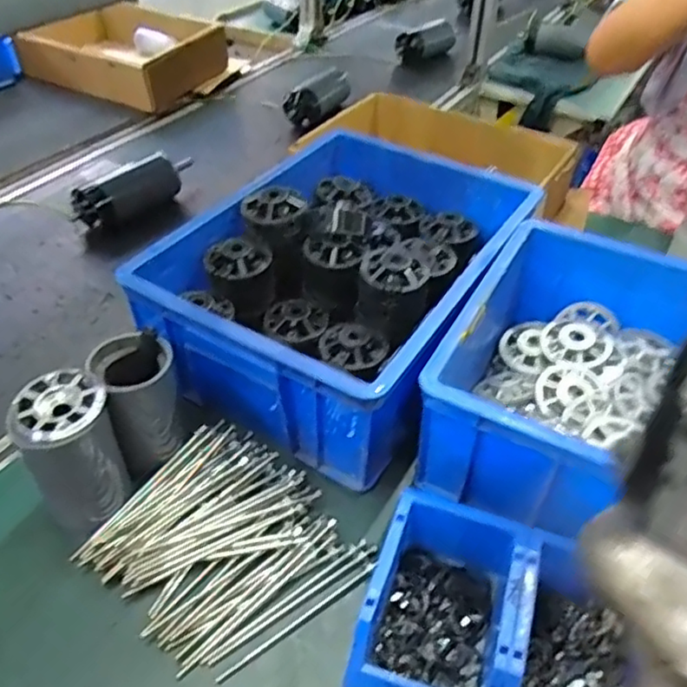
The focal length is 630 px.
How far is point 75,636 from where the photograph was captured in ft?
1.68

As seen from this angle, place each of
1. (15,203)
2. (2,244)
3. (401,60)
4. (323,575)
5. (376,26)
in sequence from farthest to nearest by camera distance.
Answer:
1. (376,26)
2. (401,60)
3. (15,203)
4. (2,244)
5. (323,575)

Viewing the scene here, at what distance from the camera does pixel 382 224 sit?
2.597ft

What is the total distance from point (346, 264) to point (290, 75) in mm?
986

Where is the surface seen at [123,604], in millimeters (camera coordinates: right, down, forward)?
(-184, 218, 528)

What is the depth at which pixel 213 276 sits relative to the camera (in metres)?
0.68

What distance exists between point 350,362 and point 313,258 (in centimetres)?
12.9

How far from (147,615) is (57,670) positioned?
0.244ft

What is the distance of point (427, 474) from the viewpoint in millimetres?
606

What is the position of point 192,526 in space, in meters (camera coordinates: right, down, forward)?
(-0.136, 0.164, 0.570)

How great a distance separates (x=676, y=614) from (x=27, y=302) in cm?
87.2

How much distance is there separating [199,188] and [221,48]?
436 mm

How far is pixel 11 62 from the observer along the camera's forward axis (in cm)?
132.8

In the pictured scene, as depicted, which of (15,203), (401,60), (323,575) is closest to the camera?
(323,575)

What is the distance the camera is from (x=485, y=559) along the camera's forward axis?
1.789 ft

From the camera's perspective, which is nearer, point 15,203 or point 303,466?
point 303,466

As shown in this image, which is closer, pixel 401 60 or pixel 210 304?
pixel 210 304

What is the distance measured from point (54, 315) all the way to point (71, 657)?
47.9 cm

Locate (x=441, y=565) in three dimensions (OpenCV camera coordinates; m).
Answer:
(0.085, 0.195, 0.554)

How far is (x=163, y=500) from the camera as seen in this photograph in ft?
1.92

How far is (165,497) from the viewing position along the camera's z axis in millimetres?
588

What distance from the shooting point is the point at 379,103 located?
1.09 metres

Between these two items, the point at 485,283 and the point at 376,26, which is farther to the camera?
the point at 376,26
